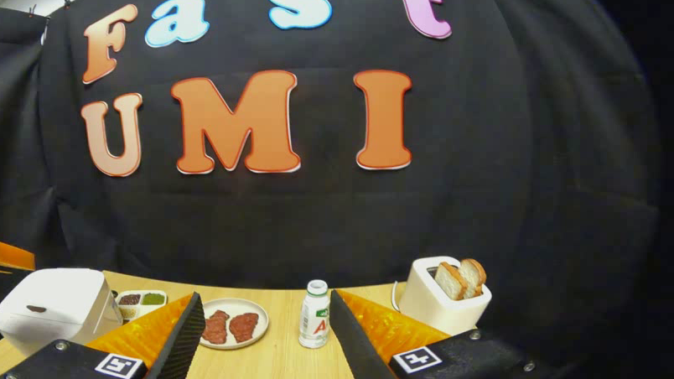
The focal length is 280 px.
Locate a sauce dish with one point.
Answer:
(141, 299)

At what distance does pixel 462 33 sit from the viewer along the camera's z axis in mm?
660

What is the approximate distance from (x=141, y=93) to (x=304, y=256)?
767mm

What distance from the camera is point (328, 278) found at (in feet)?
2.647

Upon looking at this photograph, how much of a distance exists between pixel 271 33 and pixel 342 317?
0.750 meters

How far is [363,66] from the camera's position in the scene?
0.656m

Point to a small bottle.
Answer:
(315, 313)

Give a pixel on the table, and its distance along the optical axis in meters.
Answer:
[271, 372], 0.399 meters

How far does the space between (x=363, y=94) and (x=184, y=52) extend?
1.749 feet

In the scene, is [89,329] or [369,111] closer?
[89,329]

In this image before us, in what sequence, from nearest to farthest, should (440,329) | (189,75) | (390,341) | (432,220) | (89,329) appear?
1. (390,341)
2. (89,329)
3. (440,329)
4. (189,75)
5. (432,220)

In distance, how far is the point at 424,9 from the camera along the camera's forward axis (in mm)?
630

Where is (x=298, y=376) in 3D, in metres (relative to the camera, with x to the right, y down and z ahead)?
(-0.039, 0.405, 0.395)

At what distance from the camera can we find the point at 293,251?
0.776 meters

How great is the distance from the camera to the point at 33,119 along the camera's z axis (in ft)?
1.664

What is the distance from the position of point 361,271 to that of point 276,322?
12.94 inches

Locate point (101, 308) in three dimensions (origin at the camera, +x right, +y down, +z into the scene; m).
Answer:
(-0.422, 0.278, 0.319)

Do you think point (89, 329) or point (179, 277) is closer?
point (89, 329)

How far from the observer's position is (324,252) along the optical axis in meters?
0.781

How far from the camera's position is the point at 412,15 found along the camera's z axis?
635mm
